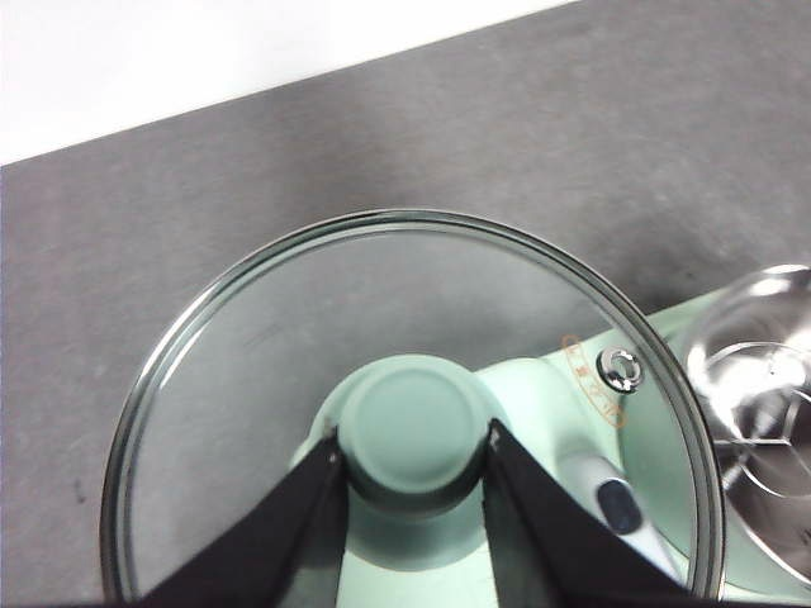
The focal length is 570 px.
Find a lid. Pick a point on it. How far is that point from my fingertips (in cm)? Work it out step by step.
Where the fingertips would meet: pixel (419, 442), depth ≈ 12.3 cm
Lid: pixel (292, 355), depth ≈ 18.3 cm
Forward = object depth - fingertip depth = 18.3 - 12.3 = 6.0 cm
Right of the fingertips ≈ -4.0 cm
Down from the fingertips ≈ -1.3 cm
Distance = sqrt(forward^2 + right^2 + down^2) = sqrt(6.0^2 + (-4.0)^2 + (-1.3)^2) = 7.3 cm
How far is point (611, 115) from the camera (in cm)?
50.0
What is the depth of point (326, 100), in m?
0.51
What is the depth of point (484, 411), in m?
0.12
